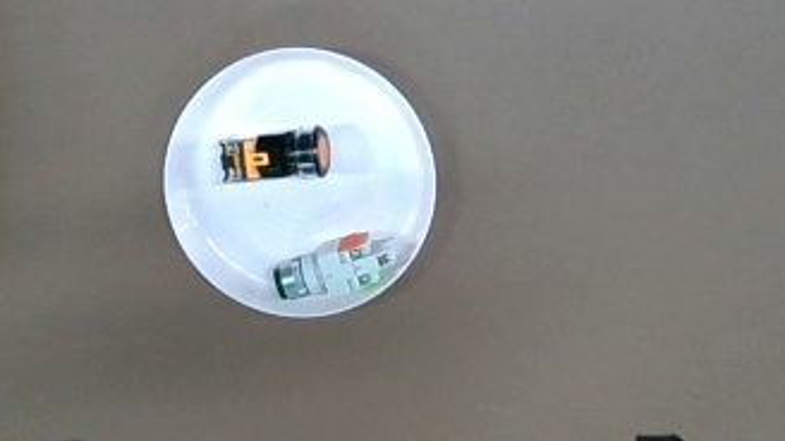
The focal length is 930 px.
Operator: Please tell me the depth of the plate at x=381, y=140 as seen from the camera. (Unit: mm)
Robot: 633 mm
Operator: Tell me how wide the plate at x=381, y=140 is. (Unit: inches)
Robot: 7.3 in
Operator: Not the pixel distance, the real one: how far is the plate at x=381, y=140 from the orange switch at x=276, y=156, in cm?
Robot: 7.4 cm
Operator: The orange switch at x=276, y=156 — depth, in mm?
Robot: 603 mm
